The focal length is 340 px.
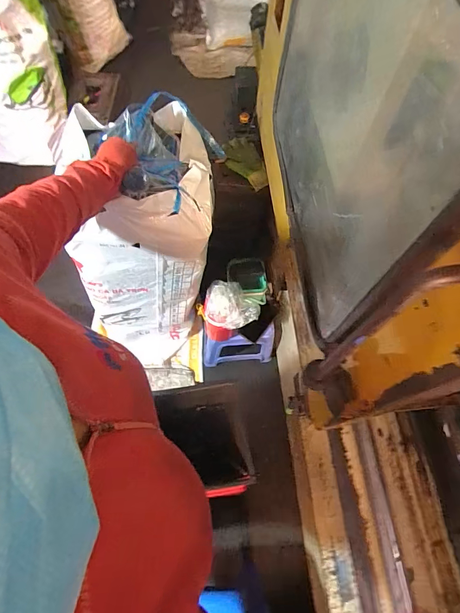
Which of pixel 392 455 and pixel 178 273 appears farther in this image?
pixel 178 273

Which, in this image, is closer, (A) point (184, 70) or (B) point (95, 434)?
(B) point (95, 434)

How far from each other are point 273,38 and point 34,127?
128.8cm

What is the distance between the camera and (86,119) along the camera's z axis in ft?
2.370

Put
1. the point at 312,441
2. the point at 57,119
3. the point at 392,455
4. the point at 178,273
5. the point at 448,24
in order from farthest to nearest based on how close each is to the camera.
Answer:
the point at 57,119, the point at 312,441, the point at 178,273, the point at 392,455, the point at 448,24

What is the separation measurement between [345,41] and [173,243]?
462 mm

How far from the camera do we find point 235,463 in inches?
35.84

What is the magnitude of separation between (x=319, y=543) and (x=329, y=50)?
1169 mm

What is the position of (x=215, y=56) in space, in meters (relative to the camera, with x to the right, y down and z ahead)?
(-0.102, -1.713, 2.358)

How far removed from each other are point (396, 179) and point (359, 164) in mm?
71

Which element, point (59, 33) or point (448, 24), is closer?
point (448, 24)

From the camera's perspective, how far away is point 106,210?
0.653 meters

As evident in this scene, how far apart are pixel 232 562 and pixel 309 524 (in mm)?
319

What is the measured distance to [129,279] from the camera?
34.56 inches

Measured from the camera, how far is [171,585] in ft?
0.692

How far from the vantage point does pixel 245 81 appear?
1.323 metres

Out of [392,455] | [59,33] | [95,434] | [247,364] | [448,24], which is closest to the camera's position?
[95,434]

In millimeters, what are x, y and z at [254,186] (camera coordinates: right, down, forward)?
(82, -410, 1174)

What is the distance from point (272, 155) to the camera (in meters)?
0.856

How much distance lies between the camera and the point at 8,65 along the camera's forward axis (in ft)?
4.761

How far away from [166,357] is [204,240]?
2.613 ft

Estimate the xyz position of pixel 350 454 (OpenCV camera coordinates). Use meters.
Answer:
(0.204, 0.249, 0.580)

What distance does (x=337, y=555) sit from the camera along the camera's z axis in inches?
36.64
